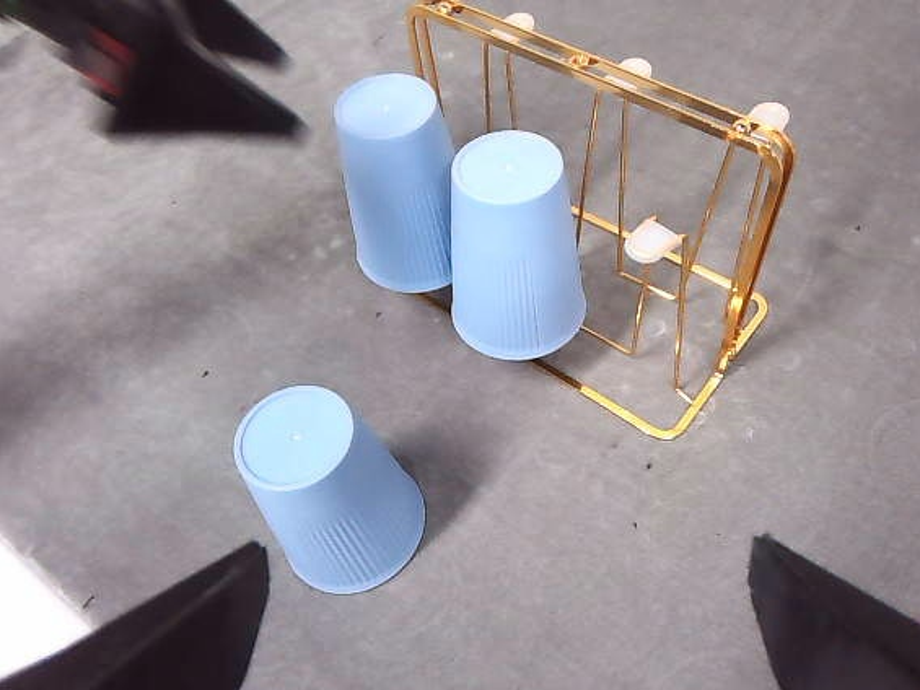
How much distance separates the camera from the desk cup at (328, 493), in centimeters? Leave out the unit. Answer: 33.7
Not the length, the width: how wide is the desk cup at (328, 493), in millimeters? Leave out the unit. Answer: 67
